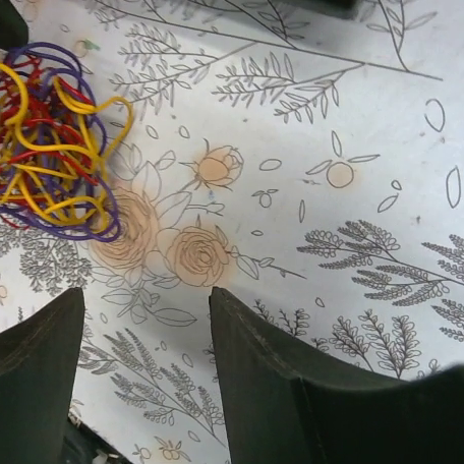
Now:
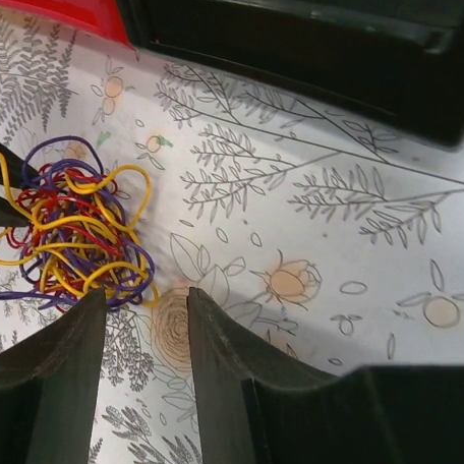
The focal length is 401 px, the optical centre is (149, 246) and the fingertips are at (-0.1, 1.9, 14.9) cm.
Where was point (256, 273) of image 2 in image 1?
[186, 163]
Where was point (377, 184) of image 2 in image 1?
[287, 69]
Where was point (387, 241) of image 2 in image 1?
[297, 119]
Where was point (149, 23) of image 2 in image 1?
out of view
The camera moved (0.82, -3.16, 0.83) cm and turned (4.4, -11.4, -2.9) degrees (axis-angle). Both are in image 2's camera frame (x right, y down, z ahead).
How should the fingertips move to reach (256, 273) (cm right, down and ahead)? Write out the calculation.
In image 1: (186, 163)
Lens distortion: small
Without the rotation = (186, 163) rotated by (-4.4, 11.4, 2.9) degrees = (272, 196)
Shift in y = 196 - 273 = -77 px
Pixels from centre = 196 - 246 = -50 px
Depth = (focal length × move down - pixels from centre × move ahead) / shift = (401 × (-3.16) - (-50) × 0.83) / (-77) = (-1267.16 - (-41.5)) / (-77) = -1225.66 / (-77) = 15.9 cm
Right of the camera = (x - centre x) × depth / focal length = (256 - 149) × 15.9 / 401 = 4.2 cm
Down from the camera = (y - centre y) × depth / focal length = (273 - 246) × 15.9 / 401 = 1.1 cm
Offset = (right, down, depth) - fingertips = (4.2, 1.1, 15.9) - (-0.1, 1.9, 14.9) = (4.3, -0.8, 1.0) cm
Between the fingers? maybe
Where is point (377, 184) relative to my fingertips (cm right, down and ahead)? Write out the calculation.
In image 1: (287, 69)
Lens distortion: small
Without the rotation = (287, 69) rotated by (-4.4, 11.4, 2.9) degrees = (387, 99)
Shift in y = 99 - 184 = -85 px
Pixels from centre = 99 - 246 = -147 px
Depth = (focal length × move down - pixels from centre × move ahead) / shift = (401 × (-3.16) - (-147) × 0.83) / (-85) = (-1267.16 - (-122.01)) / (-85) = -1145.15 / (-85) = 13.5 cm
Right of the camera = (x - centre x) × depth / focal length = (377 - 149) × 13.5 / 401 = 7.7 cm
Down from the camera = (y - centre y) × depth / focal length = (184 - 246) × 13.5 / 401 = -2.1 cm
Offset = (right, down, depth) - fingertips = (7.7, -2.1, 13.5) - (-0.1, 1.9, 14.9) = (7.8, -4.0, -1.4) cm
Between the fingers? no
